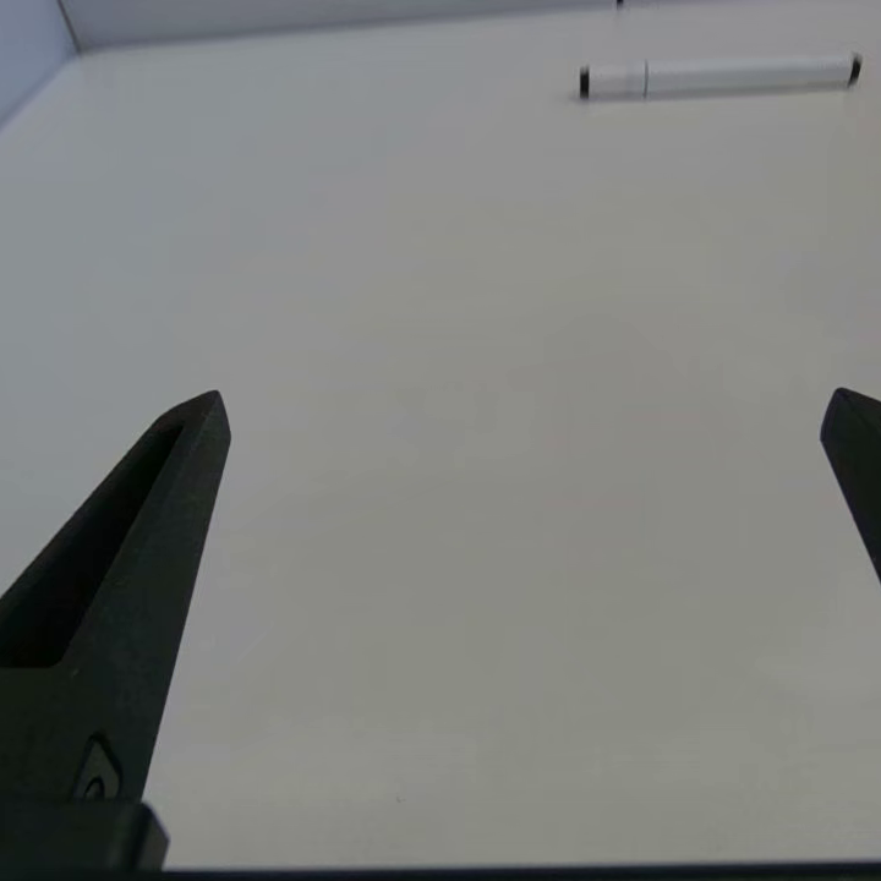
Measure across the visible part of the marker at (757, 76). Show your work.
Real span ~ 15.4 cm
Edges: (577, 83), (859, 73)
Span in the image = sqrt((859 - 577)**2 + (83 - 73)**2) = 282 px
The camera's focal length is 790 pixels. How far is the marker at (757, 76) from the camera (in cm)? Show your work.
Depth = focal length * real span / span in the image = 790 * 15.4 / 282 = 43.1 cm
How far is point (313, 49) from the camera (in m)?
0.554
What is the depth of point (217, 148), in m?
0.438
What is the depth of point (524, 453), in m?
0.245
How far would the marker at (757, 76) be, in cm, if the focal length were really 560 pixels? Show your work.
Depth = focal length * real span / span in the image = 560 * 15.4 / 282 = 30.6 cm
